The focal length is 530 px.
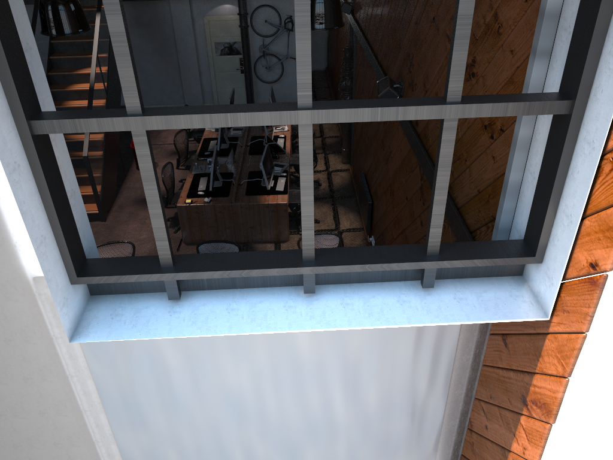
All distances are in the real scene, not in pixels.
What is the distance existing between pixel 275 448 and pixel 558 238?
267 cm

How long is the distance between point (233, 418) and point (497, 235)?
88.5 inches

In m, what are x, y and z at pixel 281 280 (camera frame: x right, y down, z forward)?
(-0.14, 0.27, 2.84)

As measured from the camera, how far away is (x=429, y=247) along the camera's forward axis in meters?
2.63

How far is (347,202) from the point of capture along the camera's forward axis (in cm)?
972

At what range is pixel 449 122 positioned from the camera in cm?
227

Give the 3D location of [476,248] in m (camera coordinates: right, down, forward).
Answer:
(0.86, 0.10, 2.70)

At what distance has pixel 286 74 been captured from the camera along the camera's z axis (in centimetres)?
1331

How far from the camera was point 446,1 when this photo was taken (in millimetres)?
4084

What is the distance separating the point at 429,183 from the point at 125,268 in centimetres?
287

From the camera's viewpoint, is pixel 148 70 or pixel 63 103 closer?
pixel 63 103

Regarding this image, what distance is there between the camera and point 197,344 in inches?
134

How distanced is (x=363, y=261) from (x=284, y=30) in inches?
435

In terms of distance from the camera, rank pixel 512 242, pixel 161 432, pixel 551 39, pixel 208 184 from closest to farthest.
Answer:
pixel 551 39, pixel 512 242, pixel 161 432, pixel 208 184

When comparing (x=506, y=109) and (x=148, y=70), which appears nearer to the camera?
(x=506, y=109)

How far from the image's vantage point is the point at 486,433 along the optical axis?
11.8 ft

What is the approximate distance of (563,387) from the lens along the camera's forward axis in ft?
8.32

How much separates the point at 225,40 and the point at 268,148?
545 centimetres

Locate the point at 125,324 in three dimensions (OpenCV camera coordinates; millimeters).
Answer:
(-903, 470, 2647)

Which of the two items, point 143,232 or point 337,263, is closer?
point 337,263

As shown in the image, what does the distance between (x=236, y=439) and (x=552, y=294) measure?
2.55 m

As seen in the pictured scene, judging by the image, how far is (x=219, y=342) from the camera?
11.2 feet

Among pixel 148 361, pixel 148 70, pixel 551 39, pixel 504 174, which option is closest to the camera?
pixel 551 39
